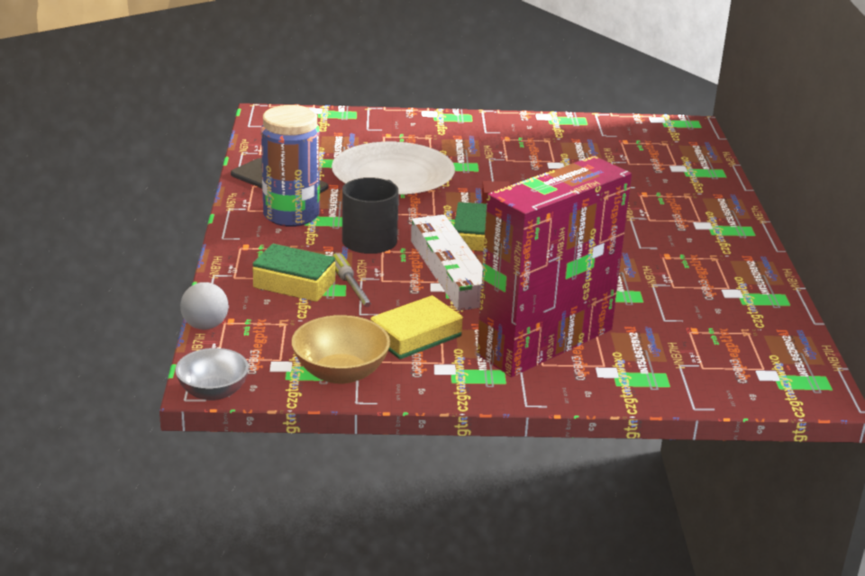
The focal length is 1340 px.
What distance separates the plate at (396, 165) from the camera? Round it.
2.0 meters

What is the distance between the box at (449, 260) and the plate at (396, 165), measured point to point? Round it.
0.4 meters

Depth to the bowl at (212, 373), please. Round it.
1.5 meters

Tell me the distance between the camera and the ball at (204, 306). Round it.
1.6 meters

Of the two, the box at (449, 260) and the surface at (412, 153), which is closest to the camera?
the box at (449, 260)

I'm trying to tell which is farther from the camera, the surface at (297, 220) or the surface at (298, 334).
the surface at (297, 220)

